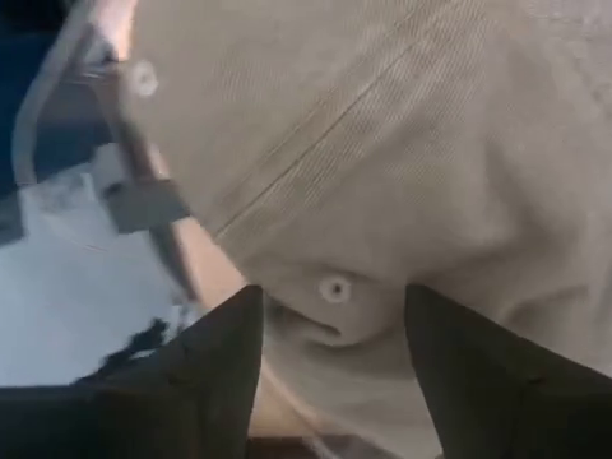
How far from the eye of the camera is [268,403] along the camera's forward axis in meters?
0.282

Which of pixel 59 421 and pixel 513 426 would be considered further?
pixel 513 426

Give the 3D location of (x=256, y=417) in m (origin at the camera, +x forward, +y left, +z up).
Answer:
(0.289, 0.035, -0.132)

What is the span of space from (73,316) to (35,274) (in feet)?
0.505

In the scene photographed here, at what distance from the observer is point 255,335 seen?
89mm

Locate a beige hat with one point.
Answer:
(430, 152)

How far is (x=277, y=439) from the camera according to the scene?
0.948ft

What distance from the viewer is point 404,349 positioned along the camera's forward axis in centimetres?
11.8

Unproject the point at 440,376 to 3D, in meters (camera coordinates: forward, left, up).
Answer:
(0.085, -0.028, -0.030)

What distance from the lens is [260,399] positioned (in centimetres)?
28.3

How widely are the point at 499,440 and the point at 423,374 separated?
27 mm

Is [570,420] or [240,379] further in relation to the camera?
[240,379]

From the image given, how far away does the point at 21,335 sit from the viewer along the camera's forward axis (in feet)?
3.942

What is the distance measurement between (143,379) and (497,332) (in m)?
0.061

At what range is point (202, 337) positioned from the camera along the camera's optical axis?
0.240 ft

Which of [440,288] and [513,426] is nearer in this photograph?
[513,426]

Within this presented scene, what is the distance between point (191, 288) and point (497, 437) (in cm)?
22.4

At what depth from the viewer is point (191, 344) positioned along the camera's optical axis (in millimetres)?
70
